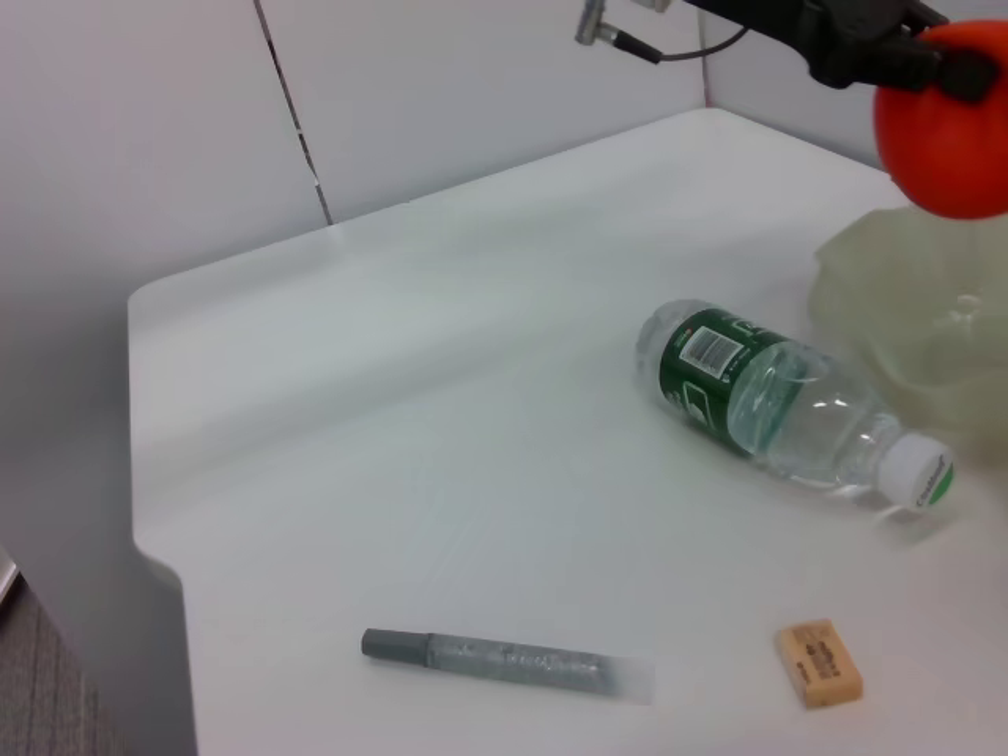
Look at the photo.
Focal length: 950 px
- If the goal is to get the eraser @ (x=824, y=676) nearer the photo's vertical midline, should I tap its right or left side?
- right
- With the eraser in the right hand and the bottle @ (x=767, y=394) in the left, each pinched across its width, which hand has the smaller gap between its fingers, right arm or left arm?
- right arm
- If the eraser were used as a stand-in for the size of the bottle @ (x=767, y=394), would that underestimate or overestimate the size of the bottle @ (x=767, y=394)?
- underestimate
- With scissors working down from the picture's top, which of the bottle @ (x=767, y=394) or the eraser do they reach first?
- the bottle
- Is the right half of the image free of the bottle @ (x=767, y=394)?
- no
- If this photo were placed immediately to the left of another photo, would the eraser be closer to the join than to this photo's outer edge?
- yes
